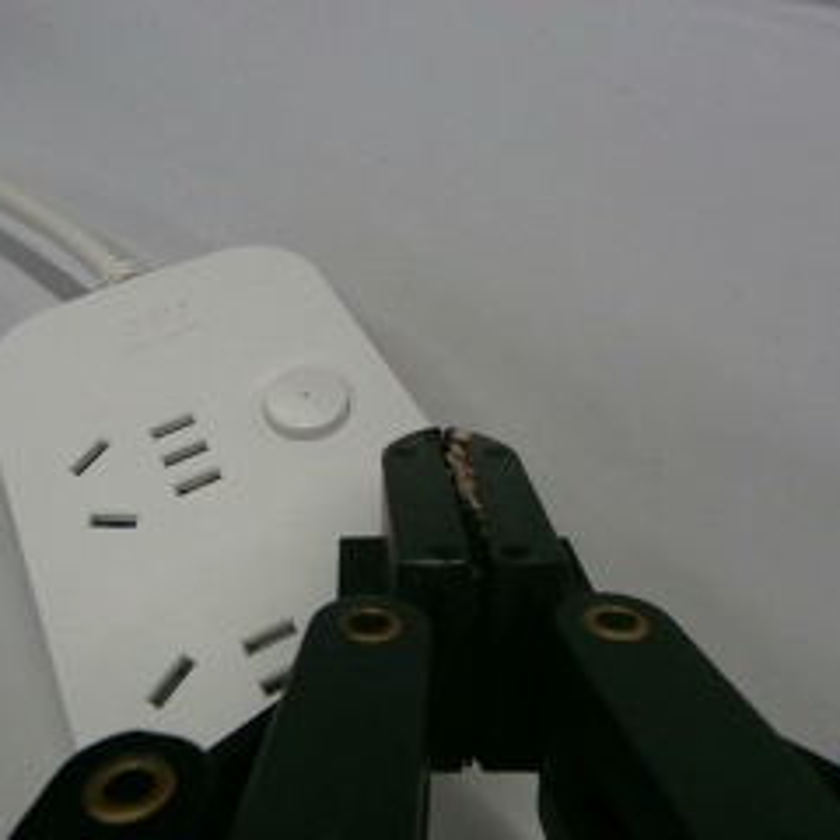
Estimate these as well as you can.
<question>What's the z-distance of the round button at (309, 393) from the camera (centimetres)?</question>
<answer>Roughly 13.0 centimetres from the viewpoint.</answer>
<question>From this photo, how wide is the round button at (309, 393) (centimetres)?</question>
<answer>roughly 1.4 centimetres</answer>
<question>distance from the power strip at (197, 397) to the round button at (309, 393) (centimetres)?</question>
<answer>Roughly 2.0 centimetres in a straight line.</answer>
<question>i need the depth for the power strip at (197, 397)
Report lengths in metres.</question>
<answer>Approximately 0.133 metres.</answer>
